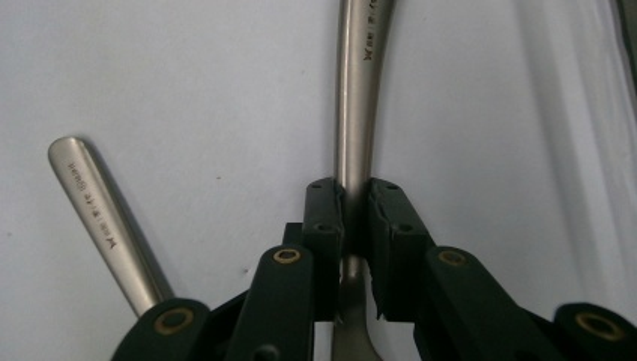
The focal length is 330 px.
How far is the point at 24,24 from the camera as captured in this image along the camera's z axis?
0.333 feet

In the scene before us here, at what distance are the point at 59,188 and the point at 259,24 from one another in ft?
0.274

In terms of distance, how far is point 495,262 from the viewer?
11.1 centimetres

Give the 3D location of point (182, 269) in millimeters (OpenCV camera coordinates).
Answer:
(-45, 30, 108)

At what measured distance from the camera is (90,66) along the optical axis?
0.337 feet

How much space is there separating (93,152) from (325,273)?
0.281 ft

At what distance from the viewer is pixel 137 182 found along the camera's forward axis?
0.346 ft

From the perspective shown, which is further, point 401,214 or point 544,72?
point 544,72

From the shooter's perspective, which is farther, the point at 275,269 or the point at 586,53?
the point at 586,53

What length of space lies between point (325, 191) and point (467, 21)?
7.4cm

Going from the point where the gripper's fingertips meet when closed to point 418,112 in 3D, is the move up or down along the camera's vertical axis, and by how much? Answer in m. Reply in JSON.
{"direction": "up", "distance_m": 0.029}

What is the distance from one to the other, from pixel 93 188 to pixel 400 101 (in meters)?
0.103

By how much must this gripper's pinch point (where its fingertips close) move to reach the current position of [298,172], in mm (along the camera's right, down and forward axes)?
(-15, -9, -6)

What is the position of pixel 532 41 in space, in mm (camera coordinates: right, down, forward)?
(70, -45, 106)

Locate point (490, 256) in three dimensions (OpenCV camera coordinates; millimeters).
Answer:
(59, 26, 111)

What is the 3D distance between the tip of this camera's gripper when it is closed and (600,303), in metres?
0.097

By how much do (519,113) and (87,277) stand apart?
0.153m

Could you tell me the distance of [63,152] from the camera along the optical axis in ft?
0.340

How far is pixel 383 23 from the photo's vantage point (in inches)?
3.56

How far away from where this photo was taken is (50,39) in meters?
0.102

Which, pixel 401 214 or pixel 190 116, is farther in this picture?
pixel 190 116

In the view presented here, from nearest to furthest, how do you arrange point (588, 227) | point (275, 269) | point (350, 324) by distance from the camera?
point (275, 269)
point (350, 324)
point (588, 227)

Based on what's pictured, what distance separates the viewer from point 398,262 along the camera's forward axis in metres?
0.070

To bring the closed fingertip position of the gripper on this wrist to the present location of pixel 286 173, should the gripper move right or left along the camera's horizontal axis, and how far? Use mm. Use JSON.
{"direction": "left", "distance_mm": 19}

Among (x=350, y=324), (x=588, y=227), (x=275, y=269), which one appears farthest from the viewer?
(x=588, y=227)

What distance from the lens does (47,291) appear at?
107 mm

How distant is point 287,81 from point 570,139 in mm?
96
